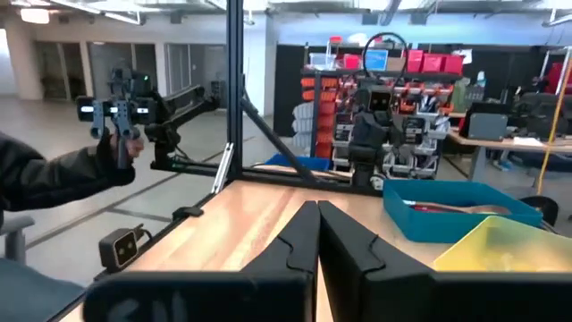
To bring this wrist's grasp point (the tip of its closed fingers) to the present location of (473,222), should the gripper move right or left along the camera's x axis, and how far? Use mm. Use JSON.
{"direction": "right", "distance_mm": 332}

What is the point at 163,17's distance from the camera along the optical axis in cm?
469.3

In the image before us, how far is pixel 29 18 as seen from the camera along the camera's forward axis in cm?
473.7

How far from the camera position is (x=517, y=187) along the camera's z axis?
9.739 feet

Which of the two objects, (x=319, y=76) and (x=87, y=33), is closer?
(x=319, y=76)

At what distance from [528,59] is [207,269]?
492.1 centimetres

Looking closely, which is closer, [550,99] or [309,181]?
[309,181]

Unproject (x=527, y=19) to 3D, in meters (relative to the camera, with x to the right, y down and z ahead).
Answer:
(3.333, -1.990, 3.970)

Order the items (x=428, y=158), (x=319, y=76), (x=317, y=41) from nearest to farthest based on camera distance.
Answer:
(x=428, y=158)
(x=319, y=76)
(x=317, y=41)

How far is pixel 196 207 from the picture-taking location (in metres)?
0.644

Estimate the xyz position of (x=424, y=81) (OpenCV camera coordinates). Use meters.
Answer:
(1.015, -0.601, 2.136)

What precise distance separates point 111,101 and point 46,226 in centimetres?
220.2

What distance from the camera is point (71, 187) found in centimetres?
63.8

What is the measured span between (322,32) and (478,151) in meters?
3.188

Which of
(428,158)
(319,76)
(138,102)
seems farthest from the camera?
(319,76)

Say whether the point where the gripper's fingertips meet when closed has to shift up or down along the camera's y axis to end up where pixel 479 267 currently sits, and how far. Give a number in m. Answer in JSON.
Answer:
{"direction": "down", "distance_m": 0.154}

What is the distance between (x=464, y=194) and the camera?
2.308ft

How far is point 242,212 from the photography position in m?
0.641

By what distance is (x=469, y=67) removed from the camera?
12.909 feet

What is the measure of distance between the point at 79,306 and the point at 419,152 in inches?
89.95

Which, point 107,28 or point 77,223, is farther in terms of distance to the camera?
point 107,28

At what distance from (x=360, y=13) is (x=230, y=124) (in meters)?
4.507

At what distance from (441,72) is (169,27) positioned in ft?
14.298

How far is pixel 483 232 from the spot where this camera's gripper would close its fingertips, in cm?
52.6

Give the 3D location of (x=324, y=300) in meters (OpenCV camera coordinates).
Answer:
(0.051, 0.189, 0.396)

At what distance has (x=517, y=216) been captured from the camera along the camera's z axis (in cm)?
52.9

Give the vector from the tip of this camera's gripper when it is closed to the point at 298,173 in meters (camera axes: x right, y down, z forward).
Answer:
(0.019, 0.010, 0.696)
